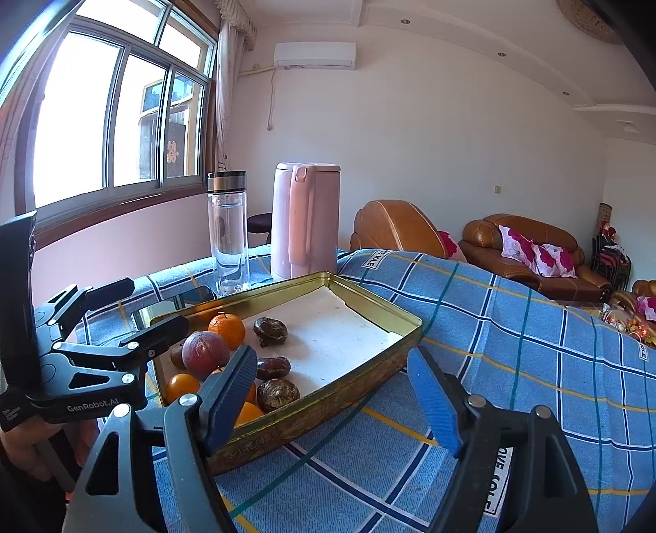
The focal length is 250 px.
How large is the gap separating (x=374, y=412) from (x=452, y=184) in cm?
267.7

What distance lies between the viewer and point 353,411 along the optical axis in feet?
0.73

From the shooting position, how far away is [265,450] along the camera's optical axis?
0.559 feet

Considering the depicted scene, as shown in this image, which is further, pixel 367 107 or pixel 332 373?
pixel 367 107

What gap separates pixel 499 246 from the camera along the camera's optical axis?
2.04 meters

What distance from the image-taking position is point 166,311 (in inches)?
13.54

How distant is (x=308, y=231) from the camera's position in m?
0.39

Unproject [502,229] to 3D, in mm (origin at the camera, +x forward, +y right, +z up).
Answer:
(2061, 1725, 525)

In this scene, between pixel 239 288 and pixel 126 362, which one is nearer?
pixel 126 362

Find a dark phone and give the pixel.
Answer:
[176,306]

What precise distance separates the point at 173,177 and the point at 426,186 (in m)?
2.35

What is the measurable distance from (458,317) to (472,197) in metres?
2.60

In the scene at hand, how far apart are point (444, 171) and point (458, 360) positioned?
8.312 feet

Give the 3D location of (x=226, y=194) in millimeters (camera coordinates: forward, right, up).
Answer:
(344, -160, 133)

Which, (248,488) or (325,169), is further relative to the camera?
(325,169)

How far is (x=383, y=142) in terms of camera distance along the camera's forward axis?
2.16m

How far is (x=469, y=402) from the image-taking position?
0.07 meters

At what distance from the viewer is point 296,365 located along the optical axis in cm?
27.2
